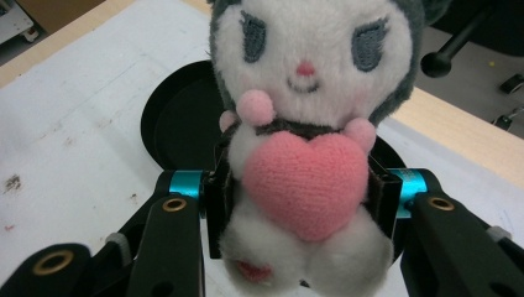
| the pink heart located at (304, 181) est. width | 2.9 cm |
